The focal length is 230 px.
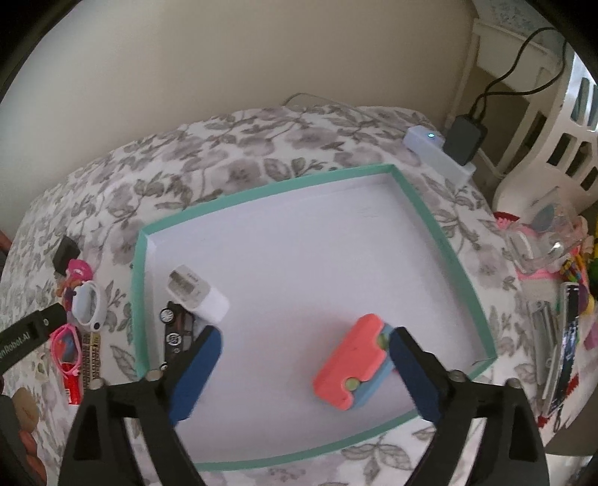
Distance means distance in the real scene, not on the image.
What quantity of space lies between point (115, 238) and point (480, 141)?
1.635 feet

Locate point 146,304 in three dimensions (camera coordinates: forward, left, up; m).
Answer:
(0.180, 0.149, -0.038)

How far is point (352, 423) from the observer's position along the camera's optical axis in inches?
5.75

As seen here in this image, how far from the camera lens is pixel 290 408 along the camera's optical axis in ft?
0.501

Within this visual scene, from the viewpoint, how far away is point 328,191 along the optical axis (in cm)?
24.1

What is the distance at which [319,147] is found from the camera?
0.289 metres

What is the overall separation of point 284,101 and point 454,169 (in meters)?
0.334

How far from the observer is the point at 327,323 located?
0.183 m

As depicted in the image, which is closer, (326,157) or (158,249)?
(158,249)

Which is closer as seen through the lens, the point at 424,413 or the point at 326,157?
the point at 424,413

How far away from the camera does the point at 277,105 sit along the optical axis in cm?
37.7

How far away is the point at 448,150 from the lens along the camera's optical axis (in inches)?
9.52

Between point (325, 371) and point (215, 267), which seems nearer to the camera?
point (325, 371)

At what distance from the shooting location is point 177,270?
0.161m

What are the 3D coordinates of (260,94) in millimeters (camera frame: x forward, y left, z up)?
(353, 83, 327)

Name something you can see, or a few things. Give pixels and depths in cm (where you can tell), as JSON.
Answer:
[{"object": "black toy car", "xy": [176, 335], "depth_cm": 15.1}, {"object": "white charger", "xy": [196, 294], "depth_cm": 15.2}, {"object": "teal-rimmed tray", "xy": [418, 240], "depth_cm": 21.8}, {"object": "black plug", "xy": [449, 148], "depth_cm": 24.0}, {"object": "clear container", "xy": [542, 243]}, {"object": "coral-and-blue block", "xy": [355, 361], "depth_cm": 14.3}]

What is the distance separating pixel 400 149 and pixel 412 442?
363 millimetres

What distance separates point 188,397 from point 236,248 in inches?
6.44
